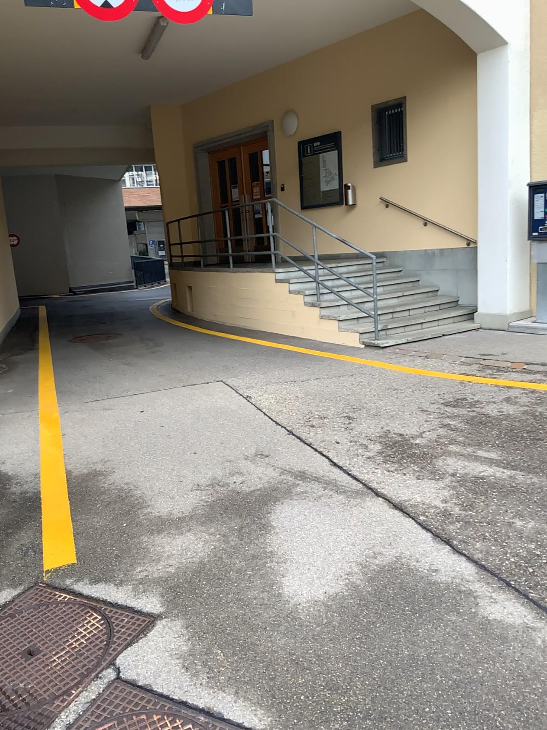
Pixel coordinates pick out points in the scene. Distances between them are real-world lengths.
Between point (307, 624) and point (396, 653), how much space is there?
36 cm

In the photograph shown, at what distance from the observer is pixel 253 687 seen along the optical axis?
2088 mm

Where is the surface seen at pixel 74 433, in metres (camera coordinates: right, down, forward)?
(-1.54, 0.59, 4.70)

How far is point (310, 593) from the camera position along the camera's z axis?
8.50ft

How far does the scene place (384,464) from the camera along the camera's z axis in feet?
12.5

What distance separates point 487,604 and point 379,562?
52 centimetres

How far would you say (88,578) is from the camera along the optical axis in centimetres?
281

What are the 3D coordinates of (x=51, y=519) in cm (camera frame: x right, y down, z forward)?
(-103, 75, 282)

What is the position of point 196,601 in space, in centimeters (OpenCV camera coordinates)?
(-32, 104, 258)

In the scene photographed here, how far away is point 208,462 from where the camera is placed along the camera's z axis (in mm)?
4039

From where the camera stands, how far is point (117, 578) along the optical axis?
110 inches

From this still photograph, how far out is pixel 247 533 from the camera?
311 cm

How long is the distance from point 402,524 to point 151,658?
56.0 inches

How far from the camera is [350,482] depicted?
3.61 m

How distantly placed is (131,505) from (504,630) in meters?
2.09

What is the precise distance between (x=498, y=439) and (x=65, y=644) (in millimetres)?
2970

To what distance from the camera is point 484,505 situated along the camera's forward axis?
3.22 metres
